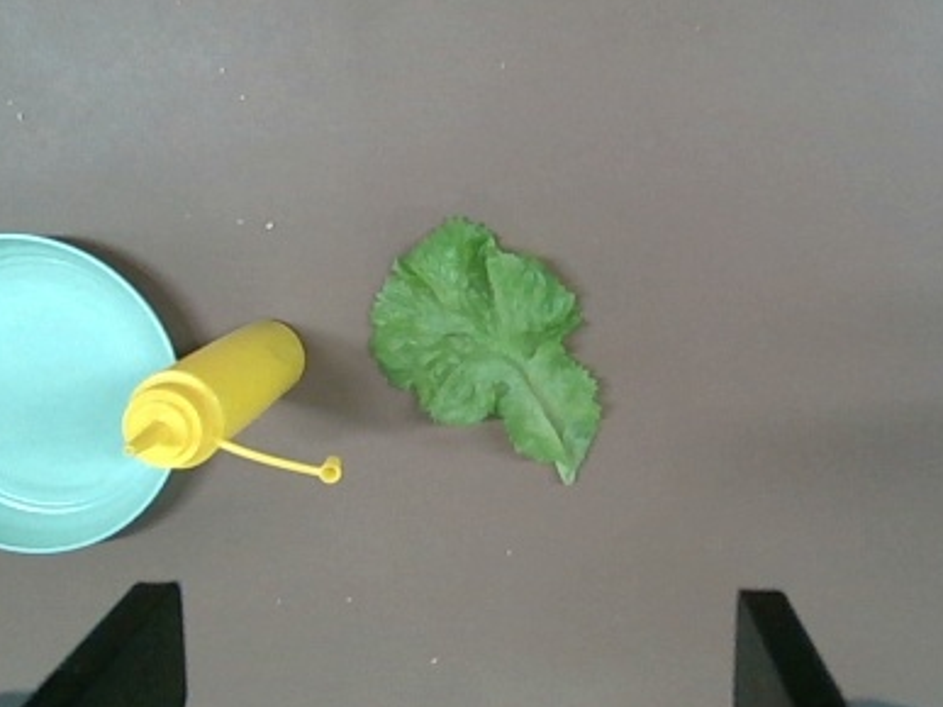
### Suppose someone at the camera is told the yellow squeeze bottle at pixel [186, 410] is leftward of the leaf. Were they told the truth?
yes

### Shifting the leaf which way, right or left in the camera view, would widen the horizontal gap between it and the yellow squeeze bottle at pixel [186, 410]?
right

